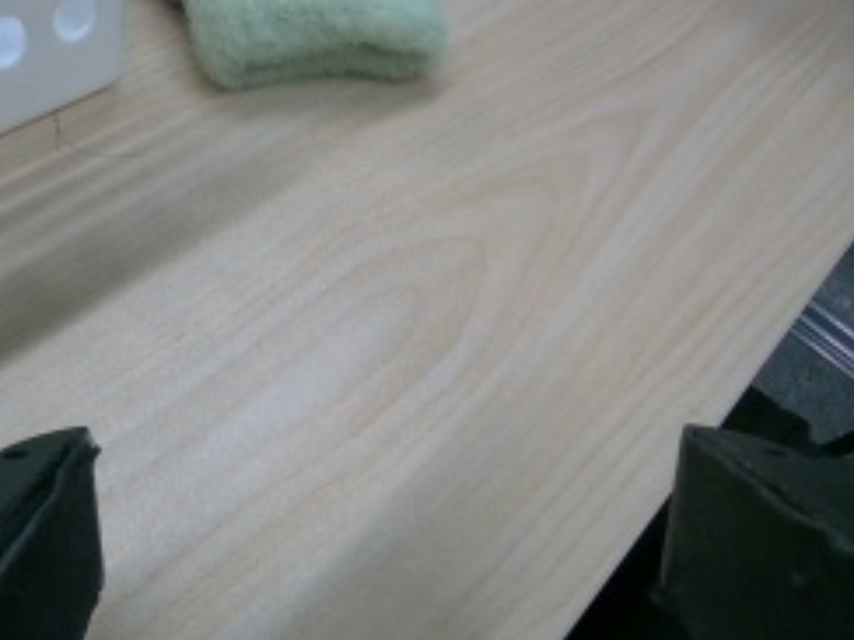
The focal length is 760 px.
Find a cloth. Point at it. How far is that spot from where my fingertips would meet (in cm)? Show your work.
Where the fingertips would meet: at (390, 463), depth ≈ 11.4 cm
Cloth: at (271, 36), depth ≈ 16.2 cm
Ahead = object depth − fingertip depth = 16.2 − 11.4 = 4.8 cm
Right of the fingertips ≈ -2.1 cm
Down from the fingertips ≈ -8.8 cm
Straight-line distance = √(ahead² + right² + down²) = √(4.8² + (-2.1)² + (-8.8)²) = 10.2 cm
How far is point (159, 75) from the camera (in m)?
0.169
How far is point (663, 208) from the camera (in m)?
0.184
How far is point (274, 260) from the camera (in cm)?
15.1
